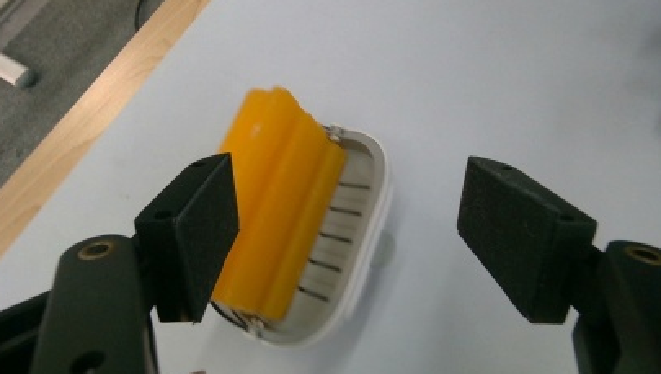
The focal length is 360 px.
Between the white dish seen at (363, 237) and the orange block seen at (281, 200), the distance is 2.0 inches.
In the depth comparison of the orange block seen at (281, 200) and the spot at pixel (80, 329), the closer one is the spot at pixel (80, 329).
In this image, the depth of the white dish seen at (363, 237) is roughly 7.8 inches.
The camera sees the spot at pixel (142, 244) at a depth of 2.8 inches.
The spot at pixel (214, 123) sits 11.1 inches from the camera.
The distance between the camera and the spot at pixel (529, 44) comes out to 11.4 inches.
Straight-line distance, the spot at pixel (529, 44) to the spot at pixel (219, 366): 13.1 inches.
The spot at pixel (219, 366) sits 8.7 inches from the camera.
